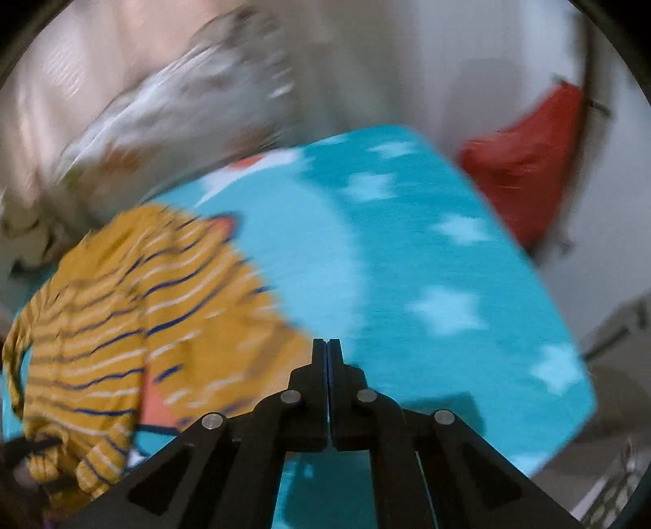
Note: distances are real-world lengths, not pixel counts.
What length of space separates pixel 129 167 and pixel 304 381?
0.43 m

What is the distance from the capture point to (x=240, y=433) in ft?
0.21

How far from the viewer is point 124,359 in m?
0.19

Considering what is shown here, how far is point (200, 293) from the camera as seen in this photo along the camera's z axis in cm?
21.5

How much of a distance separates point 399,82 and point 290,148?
215 mm

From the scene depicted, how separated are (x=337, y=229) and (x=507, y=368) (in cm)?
19.9

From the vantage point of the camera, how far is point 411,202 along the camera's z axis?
0.25 metres

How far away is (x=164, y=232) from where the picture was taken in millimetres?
254

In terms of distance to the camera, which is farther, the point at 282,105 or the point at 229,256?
the point at 282,105

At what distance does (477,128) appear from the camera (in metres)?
0.40

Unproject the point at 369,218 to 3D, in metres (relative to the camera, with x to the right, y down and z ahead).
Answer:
(0.048, -0.061, 0.244)

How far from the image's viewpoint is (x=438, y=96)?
35.3 centimetres

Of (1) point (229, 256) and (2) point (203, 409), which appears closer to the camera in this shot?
(2) point (203, 409)

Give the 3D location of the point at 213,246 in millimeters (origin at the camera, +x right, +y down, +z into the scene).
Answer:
(-114, -35, 246)

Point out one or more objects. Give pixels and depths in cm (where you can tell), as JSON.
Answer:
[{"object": "red cloth bag", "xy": [525, 162]}, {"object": "turquoise star-printed blanket", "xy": [427, 252], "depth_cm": 21.4}, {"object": "white patterned pillow", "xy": [183, 105], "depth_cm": 24.5}]

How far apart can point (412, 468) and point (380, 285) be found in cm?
16.6

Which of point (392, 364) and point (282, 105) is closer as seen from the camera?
point (392, 364)

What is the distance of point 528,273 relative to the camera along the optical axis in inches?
7.05
